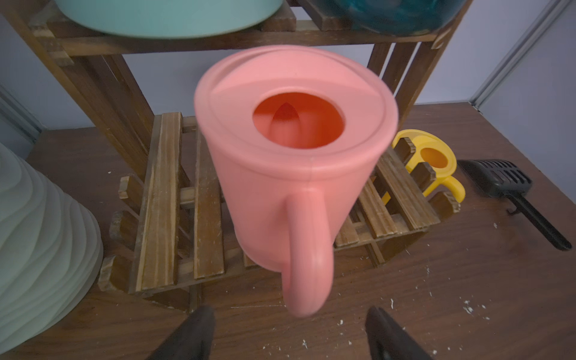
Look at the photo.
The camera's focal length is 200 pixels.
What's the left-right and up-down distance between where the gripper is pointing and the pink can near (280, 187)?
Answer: Left: 0.003 metres, then up: 0.055 metres
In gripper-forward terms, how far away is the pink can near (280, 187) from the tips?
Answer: 0.008 metres
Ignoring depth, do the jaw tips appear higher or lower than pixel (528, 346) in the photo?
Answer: Higher
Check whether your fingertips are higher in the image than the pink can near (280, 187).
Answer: No
